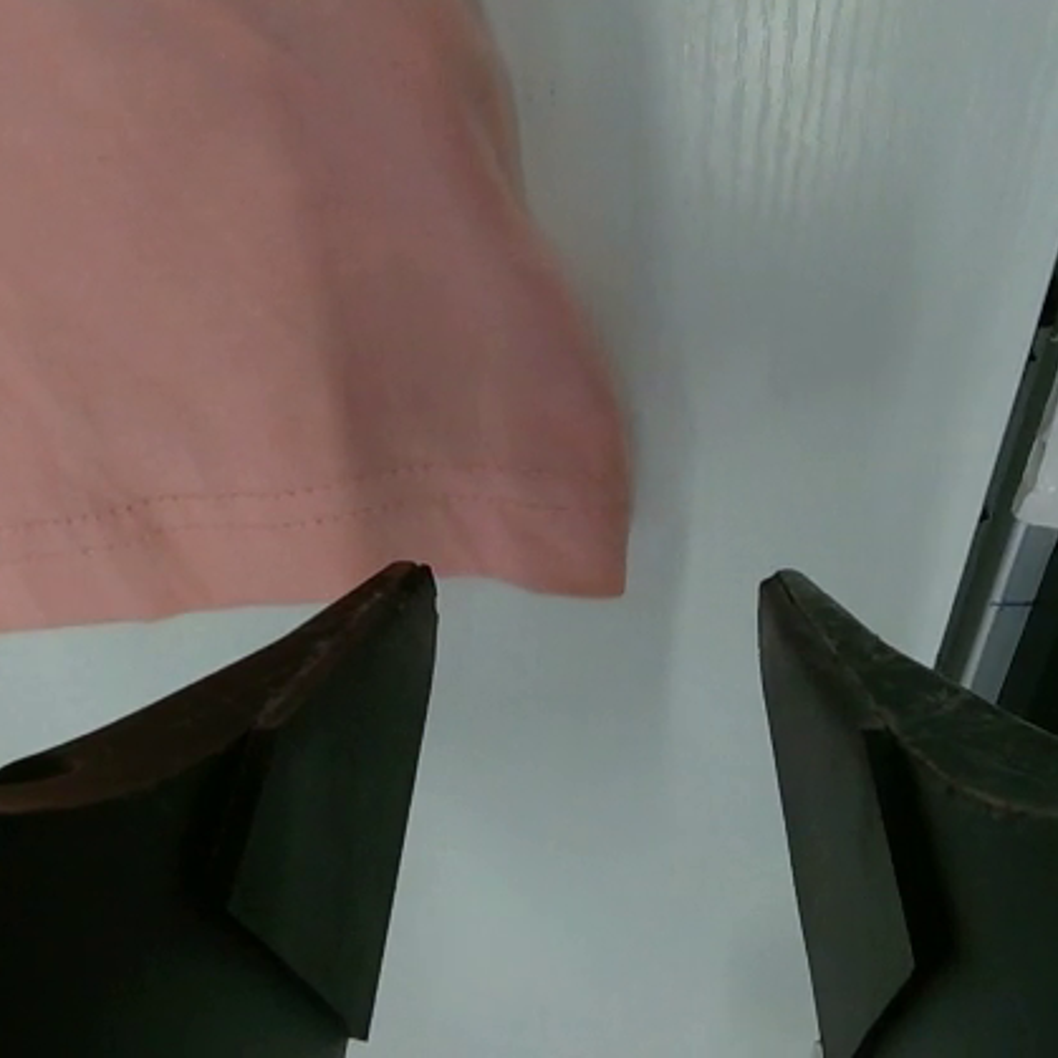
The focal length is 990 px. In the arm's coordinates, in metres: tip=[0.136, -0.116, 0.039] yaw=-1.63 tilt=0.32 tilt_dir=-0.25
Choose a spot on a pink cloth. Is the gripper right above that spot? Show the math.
Pink cloth: pixel (200, 324)
Spot straight below the gripper: (592, 476)
Error right in the picture ≈ -0.059 m
Error up in the picture ≈ 0.032 m
Picture right, in the arm's axes = (cos(yaw), sin(yaw)) = (cos(-1.63), sin(-1.63)) = (-0.059, -0.998)
Picture up, in the arm's axes = (-sin(yaw), cos(yaw)) = (0.998, -0.059)
Move = error right × picture right + error up × picture up = -0.059 × (-0.059, -0.998) + 0.032 × (0.998, -0.059) = (0.035, 0.057) m
Goal = tip + move = (0.136, -0.116) + (0.035, 0.057) = (0.171, -0.059) m
Distance to move = √(0.035² + 0.057²) = 0.067 m
Lined up (within 0.02 m)? 0.067 ≥ 0.02, so no
